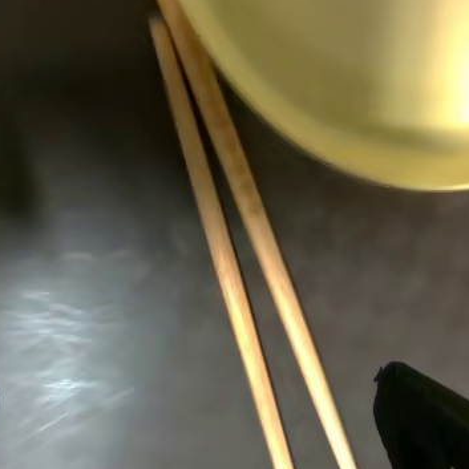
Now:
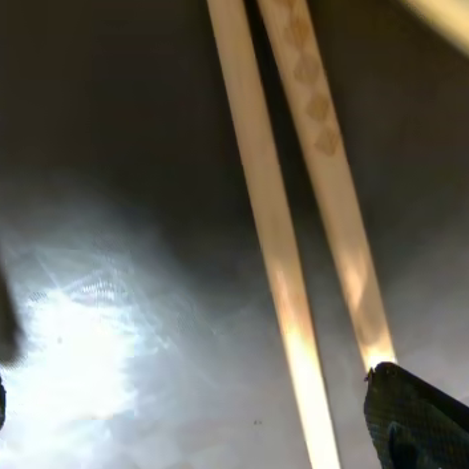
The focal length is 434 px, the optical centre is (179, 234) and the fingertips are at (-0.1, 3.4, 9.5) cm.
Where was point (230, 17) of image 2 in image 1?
[180, 102]
